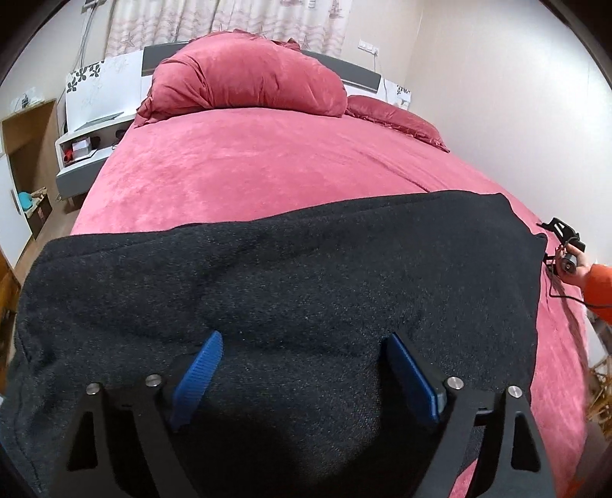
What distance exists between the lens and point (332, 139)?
51.2 centimetres

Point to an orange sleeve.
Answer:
(600, 284)

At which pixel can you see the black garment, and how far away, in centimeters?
[290,275], 13.5 centimeters

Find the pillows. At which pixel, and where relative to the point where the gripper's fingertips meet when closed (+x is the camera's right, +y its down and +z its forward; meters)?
[249,80], offset (-0.195, -0.695, 0.495)

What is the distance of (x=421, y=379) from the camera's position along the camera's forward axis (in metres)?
0.07

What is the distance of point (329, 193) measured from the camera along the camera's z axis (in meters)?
0.28

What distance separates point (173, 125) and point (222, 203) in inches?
18.69

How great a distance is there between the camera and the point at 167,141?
371mm

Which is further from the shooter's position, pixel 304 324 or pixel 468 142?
pixel 468 142

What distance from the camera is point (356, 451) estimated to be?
0.07 m

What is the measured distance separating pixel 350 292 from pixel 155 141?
1.643 feet

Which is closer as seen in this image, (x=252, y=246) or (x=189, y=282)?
(x=189, y=282)

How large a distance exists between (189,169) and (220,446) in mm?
317

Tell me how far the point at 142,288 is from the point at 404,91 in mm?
2643

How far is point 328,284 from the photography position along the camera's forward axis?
0.437 feet

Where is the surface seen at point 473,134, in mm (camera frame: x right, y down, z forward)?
(1471, -1144, 1393)

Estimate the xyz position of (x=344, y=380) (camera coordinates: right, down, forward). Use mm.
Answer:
(19, 53, 98)

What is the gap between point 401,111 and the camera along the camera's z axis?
1.10 m

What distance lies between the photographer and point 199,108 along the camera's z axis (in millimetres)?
616

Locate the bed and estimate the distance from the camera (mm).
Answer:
(249, 164), 303 mm

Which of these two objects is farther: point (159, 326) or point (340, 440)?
point (159, 326)
